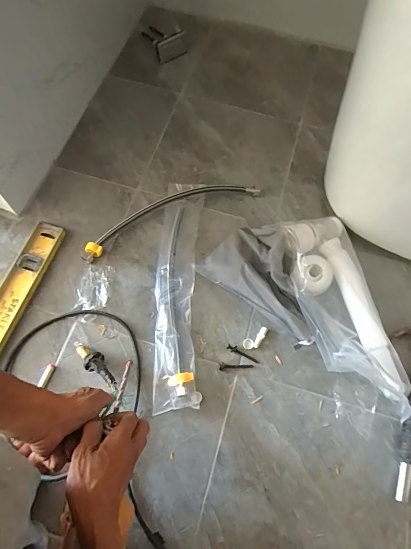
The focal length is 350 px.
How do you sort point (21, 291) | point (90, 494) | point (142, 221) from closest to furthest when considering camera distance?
point (90, 494), point (21, 291), point (142, 221)

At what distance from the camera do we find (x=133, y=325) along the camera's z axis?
628 mm

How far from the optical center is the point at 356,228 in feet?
2.27

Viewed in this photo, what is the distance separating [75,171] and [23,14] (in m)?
0.27

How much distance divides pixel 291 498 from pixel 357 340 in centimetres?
26.5

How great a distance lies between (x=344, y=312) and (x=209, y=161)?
0.43 metres

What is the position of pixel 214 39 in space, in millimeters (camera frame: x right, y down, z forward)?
(23, -595, 890)

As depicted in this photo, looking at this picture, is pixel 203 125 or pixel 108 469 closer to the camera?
pixel 108 469

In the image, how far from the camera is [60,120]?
867mm

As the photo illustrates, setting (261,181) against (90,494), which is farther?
(261,181)

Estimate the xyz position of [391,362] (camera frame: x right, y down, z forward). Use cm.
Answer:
(30.7, 14.6, 57.8)

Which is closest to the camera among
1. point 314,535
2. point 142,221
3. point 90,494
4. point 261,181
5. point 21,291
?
point 90,494

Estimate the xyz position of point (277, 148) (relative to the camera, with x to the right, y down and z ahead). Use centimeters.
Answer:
(16.4, -28.7, 80.1)

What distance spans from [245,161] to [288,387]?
1.600ft

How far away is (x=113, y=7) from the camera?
685 millimetres

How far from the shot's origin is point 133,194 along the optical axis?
72.7 centimetres

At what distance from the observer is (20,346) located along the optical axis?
60.0 cm

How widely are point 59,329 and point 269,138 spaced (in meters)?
0.61

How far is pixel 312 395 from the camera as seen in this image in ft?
1.93

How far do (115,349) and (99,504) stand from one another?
27.8cm

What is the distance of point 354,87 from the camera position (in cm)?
54.8

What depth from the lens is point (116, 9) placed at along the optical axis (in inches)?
27.62

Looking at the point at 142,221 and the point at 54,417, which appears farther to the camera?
the point at 142,221
